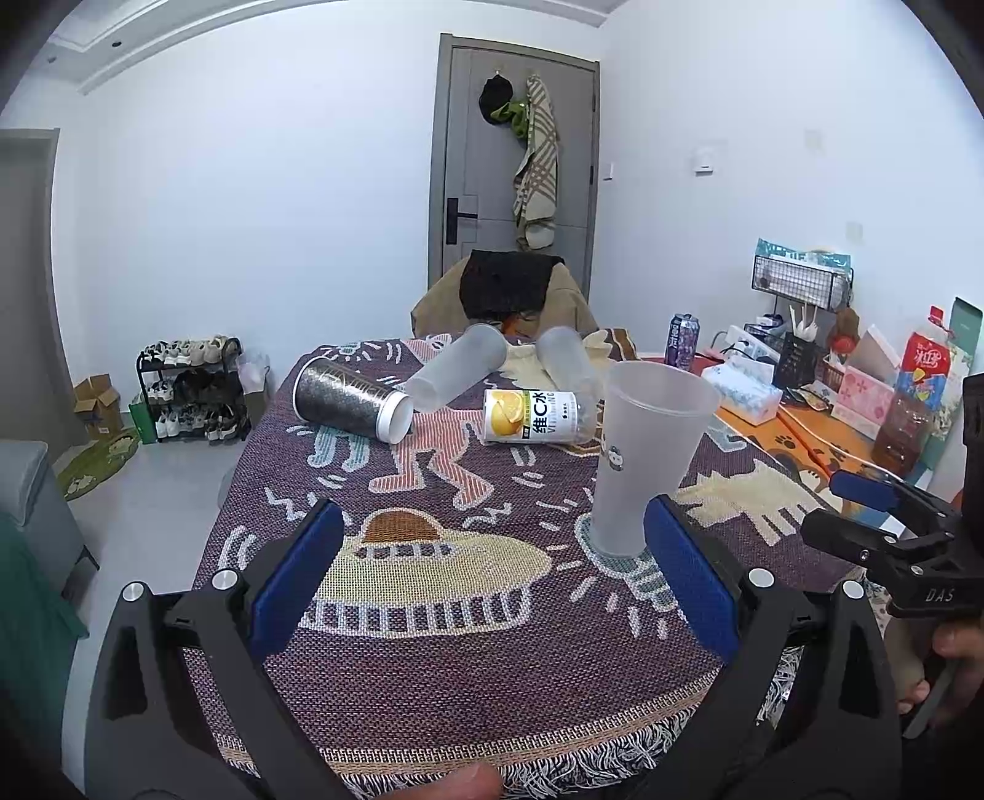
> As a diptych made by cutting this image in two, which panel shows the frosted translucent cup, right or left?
right
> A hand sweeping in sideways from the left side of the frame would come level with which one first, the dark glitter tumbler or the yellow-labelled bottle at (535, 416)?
the dark glitter tumbler
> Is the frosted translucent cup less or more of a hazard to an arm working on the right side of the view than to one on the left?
more
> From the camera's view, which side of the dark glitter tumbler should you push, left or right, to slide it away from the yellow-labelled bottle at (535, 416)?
right
